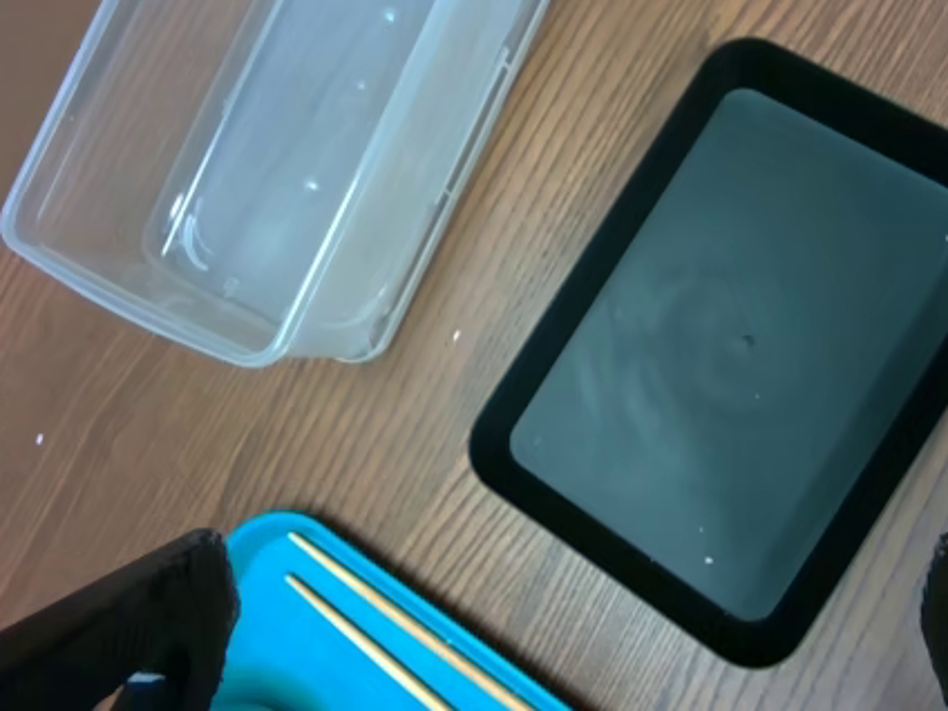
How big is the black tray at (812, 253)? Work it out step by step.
Physical span: about 28.0 cm
Opposite edges: (610, 574), (904, 111)
Span in the image = sqrt((904 - 610)^2 + (574 - 111)^2) = 548 px
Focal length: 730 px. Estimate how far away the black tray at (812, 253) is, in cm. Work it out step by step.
Distance from the camera = focal length * physical span / span in the image = 730 * 28.0 / 548 = 37.3 cm
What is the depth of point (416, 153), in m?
0.39
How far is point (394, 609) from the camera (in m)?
0.40
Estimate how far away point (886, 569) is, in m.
0.36
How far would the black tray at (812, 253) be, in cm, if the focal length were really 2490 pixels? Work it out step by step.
Distance from the camera = focal length * physical span / span in the image = 2490 * 28.0 / 548 = 127.2 cm
